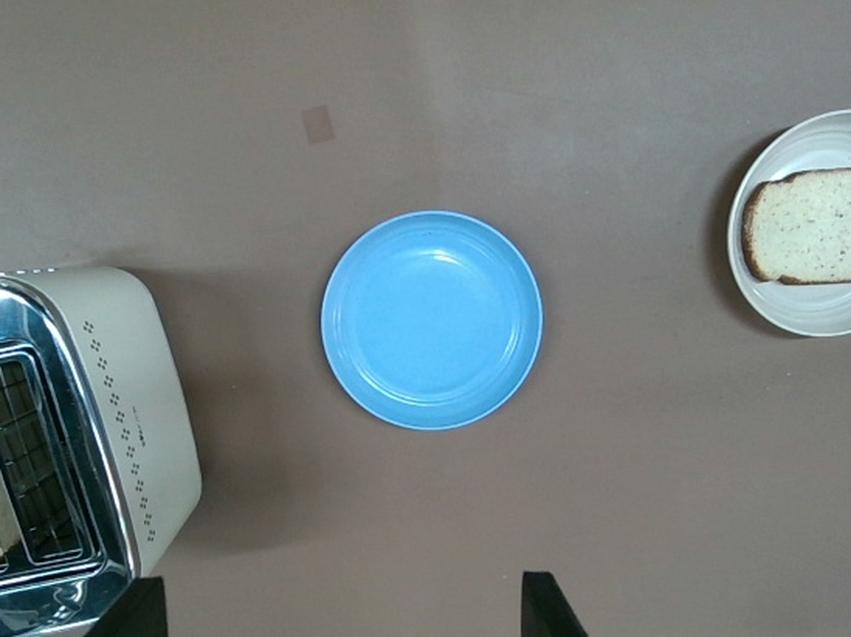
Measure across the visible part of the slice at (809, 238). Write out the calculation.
Actual size ≈ 10.0 cm
Endpoints: (809, 171), (809, 282)
Size in the image = 282 − 171 = 111 px
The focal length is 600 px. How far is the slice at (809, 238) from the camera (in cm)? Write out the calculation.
Depth = focal length × actual size ÷ size in the image = 600 × 10.0 ÷ 111 = 54.1 cm
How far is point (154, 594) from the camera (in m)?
0.143
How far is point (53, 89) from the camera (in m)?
0.517
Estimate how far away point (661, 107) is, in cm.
53.2
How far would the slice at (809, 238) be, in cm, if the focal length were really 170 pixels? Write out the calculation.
Depth = focal length × actual size ÷ size in the image = 170 × 10.0 ÷ 111 = 15.3 cm
